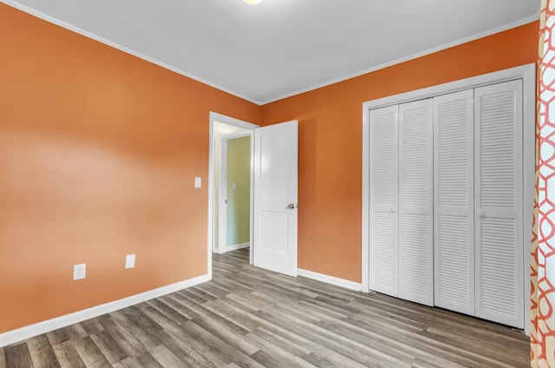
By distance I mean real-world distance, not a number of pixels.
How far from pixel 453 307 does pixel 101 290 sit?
3.26m

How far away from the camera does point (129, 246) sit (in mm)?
2406

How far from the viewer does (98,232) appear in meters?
2.21

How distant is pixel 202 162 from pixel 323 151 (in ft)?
5.03

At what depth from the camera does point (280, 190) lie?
342 cm

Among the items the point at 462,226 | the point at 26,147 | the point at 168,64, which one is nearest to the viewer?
the point at 26,147

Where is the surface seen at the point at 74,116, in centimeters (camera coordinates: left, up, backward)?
(175, 58, -210)

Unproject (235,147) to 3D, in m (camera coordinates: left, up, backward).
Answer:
(0.80, 0.69, -4.64)

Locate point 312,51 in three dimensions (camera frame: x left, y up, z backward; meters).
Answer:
(-0.35, 1.32, -2.42)

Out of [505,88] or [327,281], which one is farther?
[327,281]

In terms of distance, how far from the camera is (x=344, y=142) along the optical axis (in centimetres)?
294

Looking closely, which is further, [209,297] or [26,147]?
[209,297]

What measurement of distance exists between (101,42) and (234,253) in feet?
11.1

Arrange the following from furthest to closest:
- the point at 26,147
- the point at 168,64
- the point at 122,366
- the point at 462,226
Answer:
1. the point at 168,64
2. the point at 462,226
3. the point at 26,147
4. the point at 122,366

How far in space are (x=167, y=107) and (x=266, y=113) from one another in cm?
155

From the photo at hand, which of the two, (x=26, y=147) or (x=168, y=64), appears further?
(x=168, y=64)

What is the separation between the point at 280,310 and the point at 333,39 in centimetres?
258

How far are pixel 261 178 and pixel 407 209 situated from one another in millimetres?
1969

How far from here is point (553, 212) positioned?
0.92m

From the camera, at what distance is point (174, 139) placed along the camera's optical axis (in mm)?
2779

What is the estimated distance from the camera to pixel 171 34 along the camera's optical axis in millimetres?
2168

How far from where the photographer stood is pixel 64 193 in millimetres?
2043

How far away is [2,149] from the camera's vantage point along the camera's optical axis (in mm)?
1779
